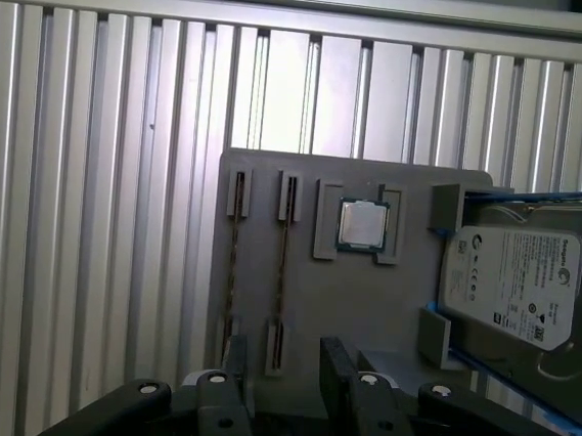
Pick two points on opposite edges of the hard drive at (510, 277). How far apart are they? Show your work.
Physical size ≈ 10.2 cm
Endpoints: (510, 202), (510, 384)
Apparent size = 384 − 202 = 182 px
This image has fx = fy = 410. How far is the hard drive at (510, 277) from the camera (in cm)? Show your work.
Distance = focal length × physical size / apparent size = 410 × 10.2 / 182 = 23.0 cm
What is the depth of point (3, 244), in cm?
30.3
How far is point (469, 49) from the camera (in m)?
0.305
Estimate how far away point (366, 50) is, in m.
0.305
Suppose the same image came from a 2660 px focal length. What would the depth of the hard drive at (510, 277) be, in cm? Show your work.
Distance = focal length × physical size / apparent size = 2660 × 10.2 / 182 = 149.1 cm
